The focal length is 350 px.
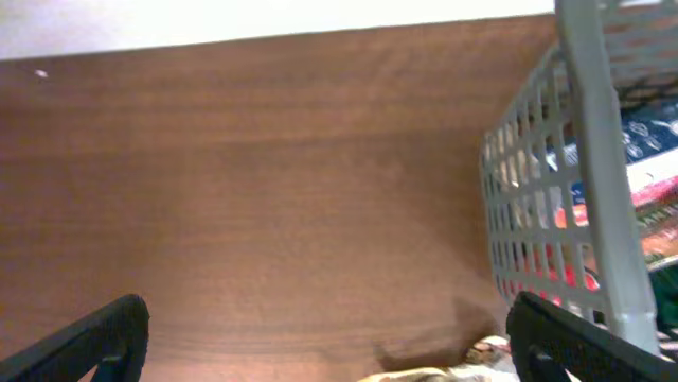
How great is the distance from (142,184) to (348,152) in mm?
278

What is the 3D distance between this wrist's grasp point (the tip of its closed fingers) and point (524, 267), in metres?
0.286

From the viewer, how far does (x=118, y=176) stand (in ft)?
1.519

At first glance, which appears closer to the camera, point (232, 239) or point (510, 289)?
point (510, 289)

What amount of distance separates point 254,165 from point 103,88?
0.252 metres

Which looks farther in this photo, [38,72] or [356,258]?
[38,72]

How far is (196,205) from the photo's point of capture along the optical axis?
44.9cm

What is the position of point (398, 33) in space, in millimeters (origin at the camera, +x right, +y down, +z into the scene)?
(80, -213, 463)

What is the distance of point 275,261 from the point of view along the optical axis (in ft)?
1.415

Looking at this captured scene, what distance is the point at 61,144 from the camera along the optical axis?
1.561ft

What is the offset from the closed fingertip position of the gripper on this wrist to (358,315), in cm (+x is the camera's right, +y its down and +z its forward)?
(2.4, 11.6, 32.0)

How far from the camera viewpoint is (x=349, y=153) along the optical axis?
44.5 centimetres

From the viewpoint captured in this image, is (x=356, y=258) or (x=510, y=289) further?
(x=356, y=258)

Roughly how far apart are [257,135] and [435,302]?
1.013 feet

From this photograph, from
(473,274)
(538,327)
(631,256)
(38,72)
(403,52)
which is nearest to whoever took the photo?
(538,327)

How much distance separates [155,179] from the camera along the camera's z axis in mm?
459

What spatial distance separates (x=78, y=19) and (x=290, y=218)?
0.357 metres

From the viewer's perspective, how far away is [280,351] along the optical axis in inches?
16.36

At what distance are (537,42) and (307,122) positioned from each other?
12.61 inches

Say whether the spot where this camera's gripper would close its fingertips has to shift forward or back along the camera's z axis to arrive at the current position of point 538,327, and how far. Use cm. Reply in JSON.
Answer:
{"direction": "back", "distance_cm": 2.2}

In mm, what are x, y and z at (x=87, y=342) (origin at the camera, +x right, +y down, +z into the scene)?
(-52, 31, 70)

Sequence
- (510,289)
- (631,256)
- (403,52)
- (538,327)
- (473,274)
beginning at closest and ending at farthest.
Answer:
(538,327) → (631,256) → (510,289) → (473,274) → (403,52)

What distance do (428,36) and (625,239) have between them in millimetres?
376

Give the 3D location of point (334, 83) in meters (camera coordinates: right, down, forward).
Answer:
(-0.008, -0.144, 0.460)

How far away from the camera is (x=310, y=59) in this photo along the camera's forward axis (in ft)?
1.532

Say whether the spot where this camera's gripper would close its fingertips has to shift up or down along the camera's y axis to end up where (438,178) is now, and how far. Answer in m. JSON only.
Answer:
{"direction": "up", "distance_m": 0.049}

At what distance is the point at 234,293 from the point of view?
16.90 inches
